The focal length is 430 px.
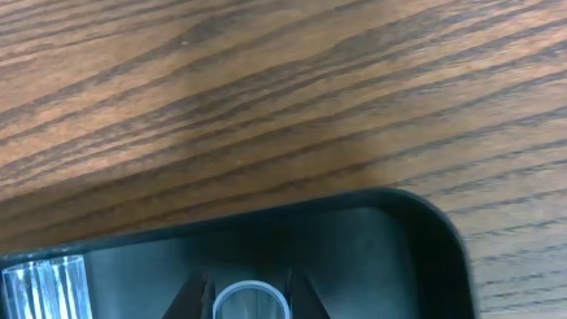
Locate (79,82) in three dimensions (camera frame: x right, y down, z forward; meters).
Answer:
(-0.086, -0.033, 0.174)

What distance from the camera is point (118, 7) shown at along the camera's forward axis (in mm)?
174

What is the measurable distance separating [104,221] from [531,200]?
6.29 inches

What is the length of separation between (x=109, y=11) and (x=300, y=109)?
0.301 feet

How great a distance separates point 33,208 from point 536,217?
195 millimetres

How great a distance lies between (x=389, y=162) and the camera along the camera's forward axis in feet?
0.517

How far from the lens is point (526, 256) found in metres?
0.152

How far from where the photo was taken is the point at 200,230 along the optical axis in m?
0.163

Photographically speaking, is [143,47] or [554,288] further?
[143,47]

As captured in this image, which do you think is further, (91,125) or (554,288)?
(91,125)

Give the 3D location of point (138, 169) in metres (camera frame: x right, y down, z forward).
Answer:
(-0.059, 0.004, 0.167)

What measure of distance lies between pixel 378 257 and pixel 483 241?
37 millimetres

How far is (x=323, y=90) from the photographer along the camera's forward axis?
0.160m

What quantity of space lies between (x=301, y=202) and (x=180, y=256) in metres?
0.054

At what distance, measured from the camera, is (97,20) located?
0.574 feet

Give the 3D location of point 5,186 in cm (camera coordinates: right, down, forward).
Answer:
(-12.2, 1.2, 17.6)

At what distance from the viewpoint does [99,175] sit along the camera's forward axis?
0.556 ft

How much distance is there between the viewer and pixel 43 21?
0.584 ft

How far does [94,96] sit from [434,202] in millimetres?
141

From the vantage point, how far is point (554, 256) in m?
0.151
